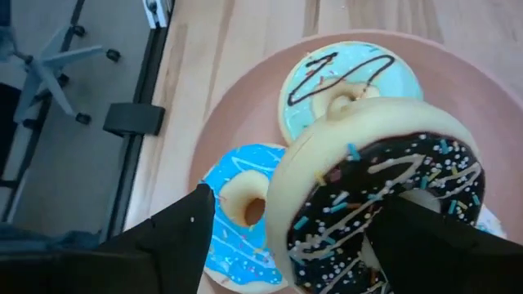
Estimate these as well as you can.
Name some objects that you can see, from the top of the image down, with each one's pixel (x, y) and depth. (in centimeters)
- gray office chair: [44, 69]; 119.6 cm
- pink plate: [247, 113]; 16.4 cm
- black clamp: [122, 119]; 20.7 cm
- blue frosted donut: [239, 259]; 12.2 cm

